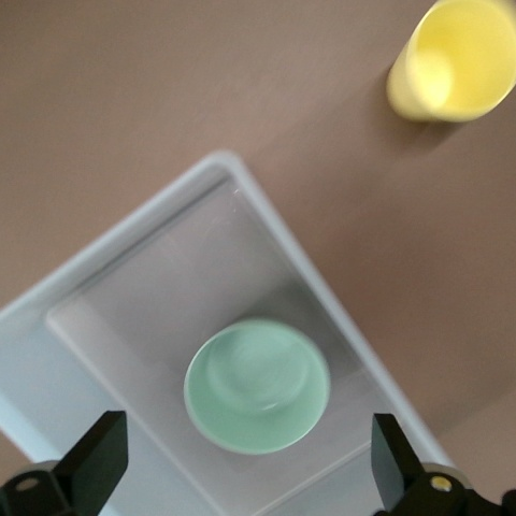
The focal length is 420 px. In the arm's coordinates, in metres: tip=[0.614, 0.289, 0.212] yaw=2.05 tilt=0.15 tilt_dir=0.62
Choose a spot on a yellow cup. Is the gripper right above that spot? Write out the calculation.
Yellow cup: pixel (460, 59)
Spot straight below the gripper: (260, 274)
Offset right in the image ≈ 0.162 m
Offset up in the image ≈ 0.177 m
Image right, in the arm's axes = (cos(yaw), sin(yaw)) = (cos(2.05), sin(2.05)) = (-0.461, 0.887)
Image up, in the arm's axes = (-sin(yaw), cos(yaw)) = (-0.887, -0.461)
Move = offset right * image right + offset up * image up = 0.162 * (-0.461, 0.887) + 0.177 * (-0.887, -0.461) = (-0.232, 0.062) m
Target = tip + move = (0.614, 0.289) + (-0.232, 0.062) = (0.382, 0.351) m
Length of the move = sqrt((-0.232)^2 + 0.062^2) = 0.240 m
Lined up (within 0.02 m)? 0.240 >= 0.02, so no
